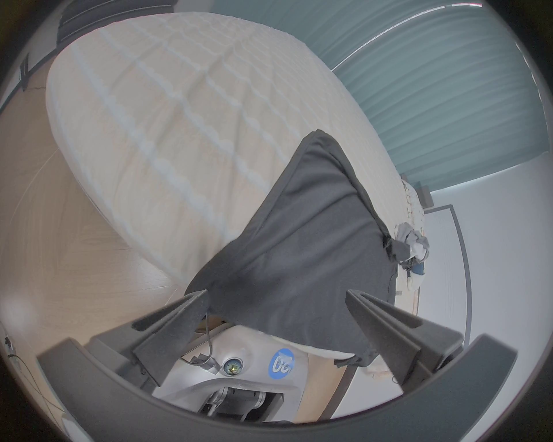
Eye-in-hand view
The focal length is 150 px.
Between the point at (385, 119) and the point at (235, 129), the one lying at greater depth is the point at (385, 119).
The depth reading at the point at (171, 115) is 14 centimeters.
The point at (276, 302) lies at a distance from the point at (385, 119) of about 176 centimeters.
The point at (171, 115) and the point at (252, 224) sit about 17 centimeters from each other.
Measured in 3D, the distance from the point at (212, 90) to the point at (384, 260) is 61 centimeters.
